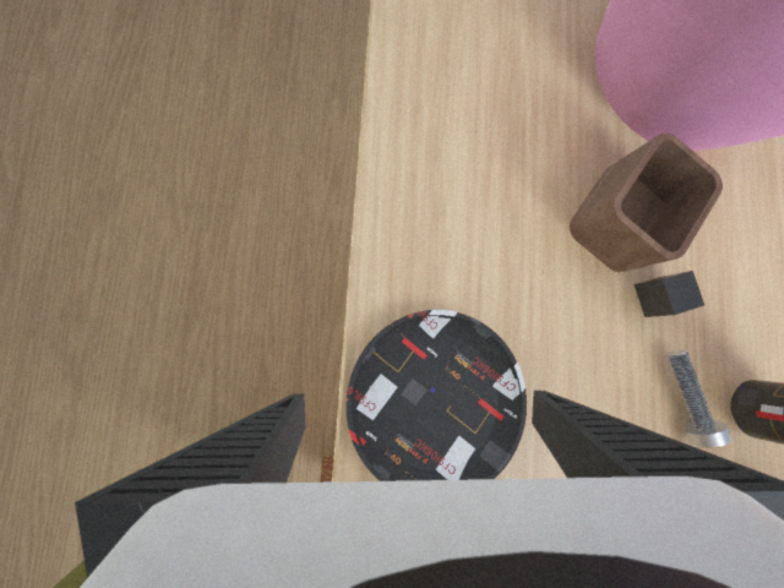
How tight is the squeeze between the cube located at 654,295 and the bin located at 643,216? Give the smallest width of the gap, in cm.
roughly 1.5 centimeters
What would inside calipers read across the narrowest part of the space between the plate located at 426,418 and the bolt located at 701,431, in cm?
roughly 14.1 centimeters
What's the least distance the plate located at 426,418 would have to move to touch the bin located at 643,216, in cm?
roughly 12.3 centimeters
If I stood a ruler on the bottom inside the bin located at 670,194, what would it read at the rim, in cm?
roughly 5.1 centimeters
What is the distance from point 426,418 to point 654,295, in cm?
roughly 22.9 centimeters
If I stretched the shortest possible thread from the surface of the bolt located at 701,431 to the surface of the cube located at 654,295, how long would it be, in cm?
roughly 3.4 centimeters
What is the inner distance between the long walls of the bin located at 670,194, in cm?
roughly 6.1 centimeters
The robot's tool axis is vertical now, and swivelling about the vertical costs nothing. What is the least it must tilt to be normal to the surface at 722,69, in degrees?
roughly 83 deg
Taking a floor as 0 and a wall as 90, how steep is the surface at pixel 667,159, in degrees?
roughly 90 deg
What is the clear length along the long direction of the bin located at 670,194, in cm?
roughly 8.3 centimeters
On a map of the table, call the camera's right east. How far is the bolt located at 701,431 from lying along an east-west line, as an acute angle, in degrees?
roughly 72 deg
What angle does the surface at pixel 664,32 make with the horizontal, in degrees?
roughly 80 deg
